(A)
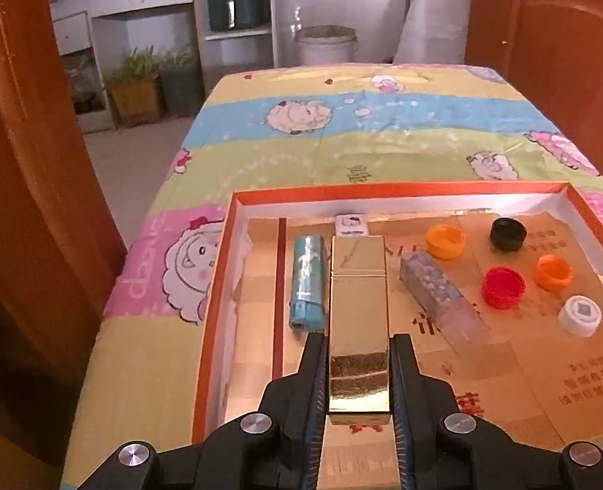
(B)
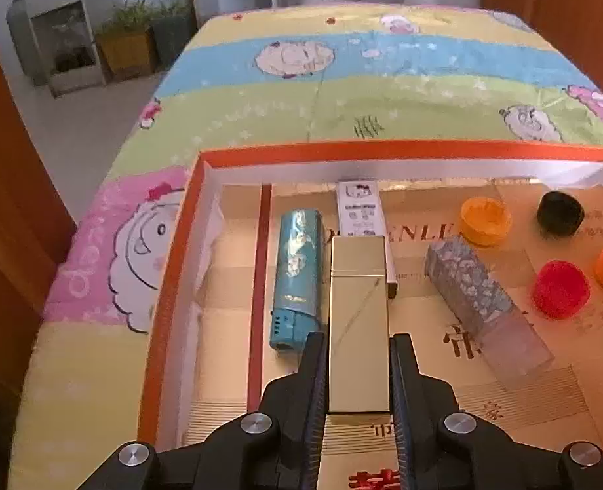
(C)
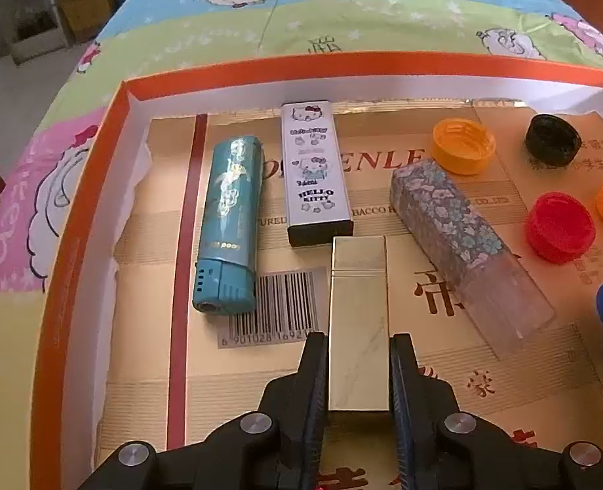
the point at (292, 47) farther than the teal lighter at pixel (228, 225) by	10.0 cm.
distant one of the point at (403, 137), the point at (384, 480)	The point at (403, 137).
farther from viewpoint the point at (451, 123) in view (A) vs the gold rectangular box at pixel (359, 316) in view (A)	The point at (451, 123) in view (A).
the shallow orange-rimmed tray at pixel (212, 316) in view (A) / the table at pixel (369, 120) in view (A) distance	34.1 cm.
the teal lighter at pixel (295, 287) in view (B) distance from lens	19.2 cm.
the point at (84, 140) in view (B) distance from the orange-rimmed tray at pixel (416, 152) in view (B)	149.5 cm.
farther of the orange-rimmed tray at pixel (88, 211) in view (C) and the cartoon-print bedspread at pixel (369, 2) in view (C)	The cartoon-print bedspread.
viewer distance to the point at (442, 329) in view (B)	18.2 cm.
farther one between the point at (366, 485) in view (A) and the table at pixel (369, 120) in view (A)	The table at pixel (369, 120) in view (A).
